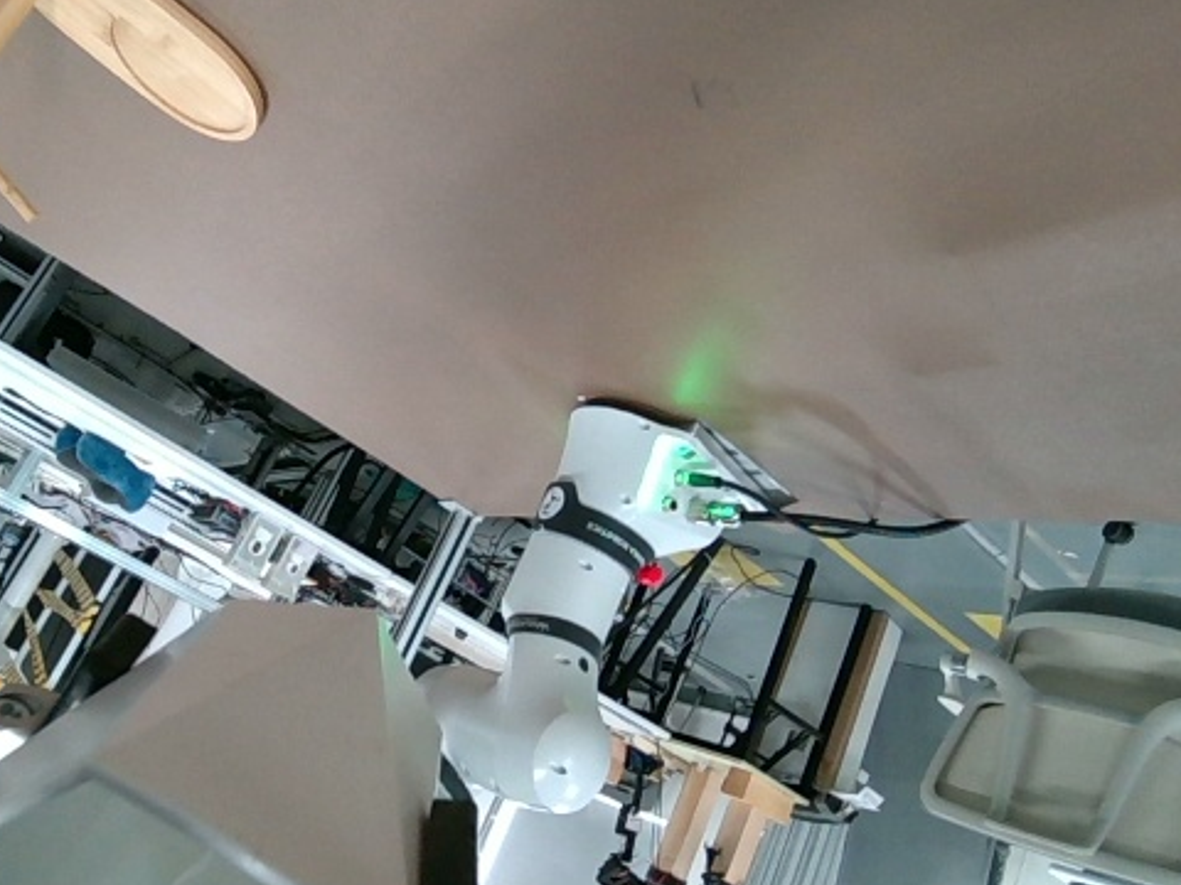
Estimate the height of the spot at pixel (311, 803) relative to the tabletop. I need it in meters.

0.407 m

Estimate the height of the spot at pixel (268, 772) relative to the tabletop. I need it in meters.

0.406 m

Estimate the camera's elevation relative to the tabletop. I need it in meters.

0.393 m

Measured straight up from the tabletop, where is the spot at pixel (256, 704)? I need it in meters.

0.398 m

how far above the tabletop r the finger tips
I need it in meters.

0.409 m

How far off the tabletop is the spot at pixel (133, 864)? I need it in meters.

0.434 m

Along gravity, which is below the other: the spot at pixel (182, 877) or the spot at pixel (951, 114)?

the spot at pixel (951, 114)

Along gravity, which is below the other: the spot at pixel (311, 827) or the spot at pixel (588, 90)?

the spot at pixel (588, 90)

